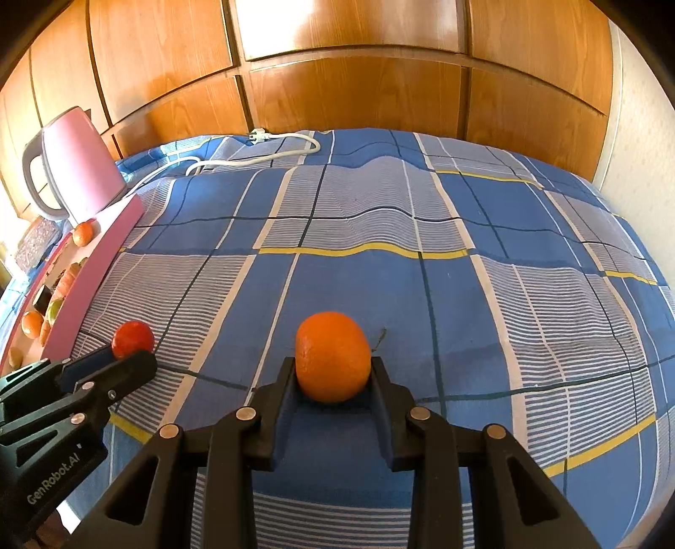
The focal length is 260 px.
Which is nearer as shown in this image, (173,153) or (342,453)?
(342,453)

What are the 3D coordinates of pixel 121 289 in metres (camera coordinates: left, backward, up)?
(0.194, -0.181, 0.004)

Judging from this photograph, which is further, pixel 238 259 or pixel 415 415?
pixel 238 259

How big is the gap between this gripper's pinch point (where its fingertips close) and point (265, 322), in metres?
0.049

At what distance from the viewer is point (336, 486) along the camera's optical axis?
0.086 metres

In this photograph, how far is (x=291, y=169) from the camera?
0.889ft

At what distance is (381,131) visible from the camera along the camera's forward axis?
13.37 inches

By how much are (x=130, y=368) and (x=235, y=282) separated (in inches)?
3.74

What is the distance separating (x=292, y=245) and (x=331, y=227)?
0.035 meters

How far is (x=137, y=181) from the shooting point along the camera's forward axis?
1.284 feet

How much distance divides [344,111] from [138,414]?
1.563 feet

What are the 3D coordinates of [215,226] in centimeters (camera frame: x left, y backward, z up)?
(11.3, -22.9, 6.6)

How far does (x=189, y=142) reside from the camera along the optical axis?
39.9 centimetres

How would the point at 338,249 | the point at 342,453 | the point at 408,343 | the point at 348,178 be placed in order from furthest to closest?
the point at 348,178 → the point at 338,249 → the point at 408,343 → the point at 342,453

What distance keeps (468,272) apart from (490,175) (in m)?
0.200

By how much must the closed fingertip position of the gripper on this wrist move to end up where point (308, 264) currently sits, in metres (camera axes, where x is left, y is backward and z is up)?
(0.017, -0.050, 0.058)

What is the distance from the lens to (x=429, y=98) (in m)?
0.318

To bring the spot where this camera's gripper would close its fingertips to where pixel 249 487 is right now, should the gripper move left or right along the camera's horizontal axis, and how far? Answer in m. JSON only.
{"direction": "left", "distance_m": 0.023}

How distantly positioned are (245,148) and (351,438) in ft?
1.464

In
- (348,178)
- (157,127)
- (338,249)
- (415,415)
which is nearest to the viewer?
(415,415)

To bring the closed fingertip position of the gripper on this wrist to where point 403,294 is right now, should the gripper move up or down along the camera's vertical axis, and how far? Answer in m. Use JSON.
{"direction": "up", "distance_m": 0.037}

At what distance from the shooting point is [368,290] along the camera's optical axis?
157 millimetres

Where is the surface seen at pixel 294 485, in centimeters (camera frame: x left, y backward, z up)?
(1.6, -8.7, -8.0)

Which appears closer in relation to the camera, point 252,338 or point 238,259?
point 252,338

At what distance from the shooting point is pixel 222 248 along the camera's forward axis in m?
0.204

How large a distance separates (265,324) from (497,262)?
0.168 m

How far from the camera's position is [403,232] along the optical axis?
0.187 meters
